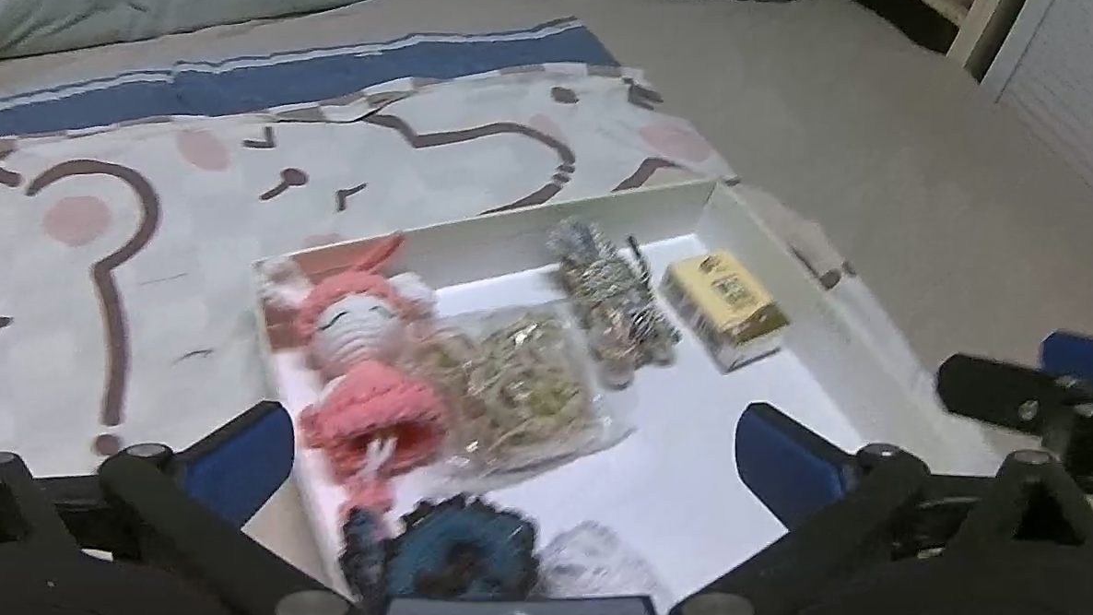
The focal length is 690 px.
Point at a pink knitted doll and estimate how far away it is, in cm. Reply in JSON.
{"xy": [375, 422], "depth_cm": 28.5}
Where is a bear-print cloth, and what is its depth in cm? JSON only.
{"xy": [52, 301], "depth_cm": 32.1}
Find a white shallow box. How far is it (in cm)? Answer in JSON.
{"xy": [666, 489], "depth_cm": 33.3}
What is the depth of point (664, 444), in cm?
35.2
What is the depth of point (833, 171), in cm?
63.0
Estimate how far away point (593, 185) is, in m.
0.501
